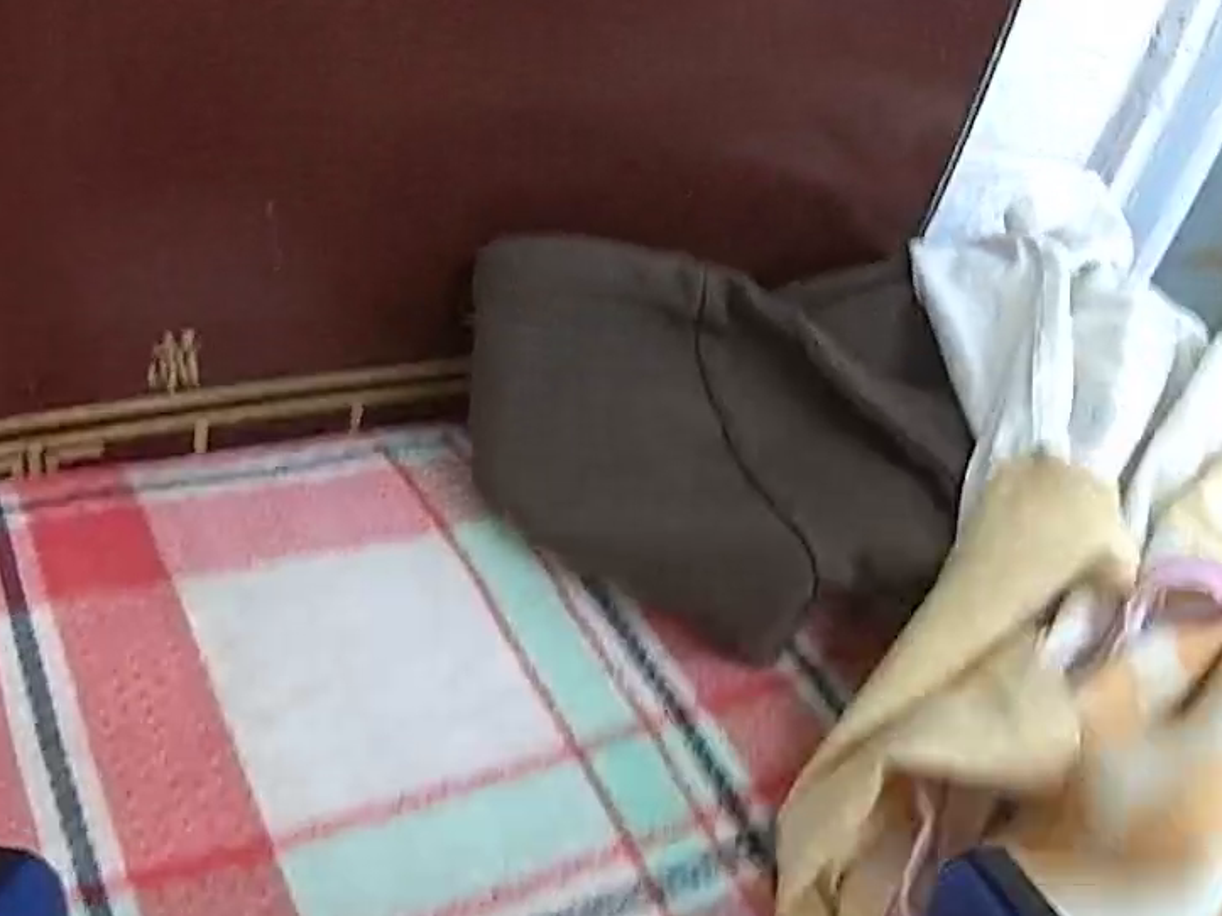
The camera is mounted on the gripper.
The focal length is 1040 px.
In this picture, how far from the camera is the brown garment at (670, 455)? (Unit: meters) 0.321
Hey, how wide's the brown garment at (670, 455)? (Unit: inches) 6.1
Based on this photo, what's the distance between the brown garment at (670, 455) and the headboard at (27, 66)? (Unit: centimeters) 21.8
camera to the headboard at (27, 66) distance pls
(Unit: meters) 0.215
